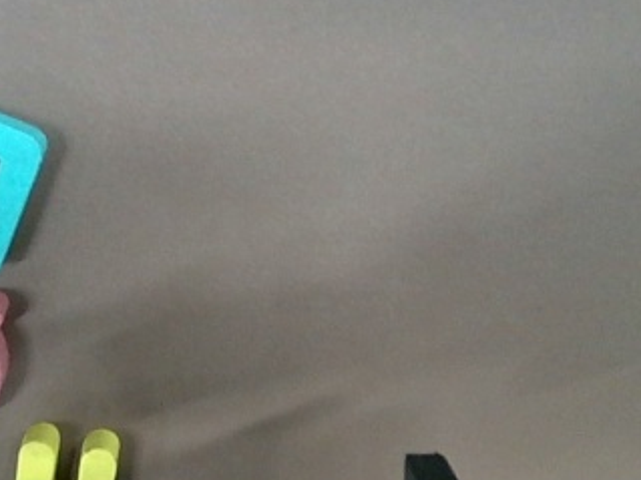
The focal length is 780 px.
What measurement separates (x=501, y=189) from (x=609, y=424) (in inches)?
2.86

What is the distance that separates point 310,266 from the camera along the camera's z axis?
18.3 centimetres

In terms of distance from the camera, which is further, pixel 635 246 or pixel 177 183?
pixel 635 246

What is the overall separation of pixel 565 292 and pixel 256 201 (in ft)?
0.259

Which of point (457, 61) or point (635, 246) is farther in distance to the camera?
point (635, 246)

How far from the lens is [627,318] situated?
20.2 cm

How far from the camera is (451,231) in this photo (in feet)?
0.609

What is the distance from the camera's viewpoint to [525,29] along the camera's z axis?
0.172 meters

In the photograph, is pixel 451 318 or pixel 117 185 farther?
pixel 451 318

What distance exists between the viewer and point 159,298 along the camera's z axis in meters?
0.179

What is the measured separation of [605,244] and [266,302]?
0.269ft

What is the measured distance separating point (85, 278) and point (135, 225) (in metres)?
0.017

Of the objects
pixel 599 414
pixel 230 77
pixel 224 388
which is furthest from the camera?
pixel 599 414

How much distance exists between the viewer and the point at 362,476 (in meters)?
0.205

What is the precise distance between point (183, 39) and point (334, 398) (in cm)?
9.4

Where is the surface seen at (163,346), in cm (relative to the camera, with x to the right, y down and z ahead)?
(-3.7, 2.5, 18.3)

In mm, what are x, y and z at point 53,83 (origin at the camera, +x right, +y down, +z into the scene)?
(-57, -33, 158)

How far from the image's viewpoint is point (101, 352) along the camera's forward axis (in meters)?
0.181

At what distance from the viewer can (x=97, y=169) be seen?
0.544ft

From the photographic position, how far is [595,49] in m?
0.177

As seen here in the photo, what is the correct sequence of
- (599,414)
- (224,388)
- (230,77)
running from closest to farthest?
(230,77), (224,388), (599,414)

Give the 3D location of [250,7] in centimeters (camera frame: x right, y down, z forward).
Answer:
(-1.5, -4.9, 16.0)
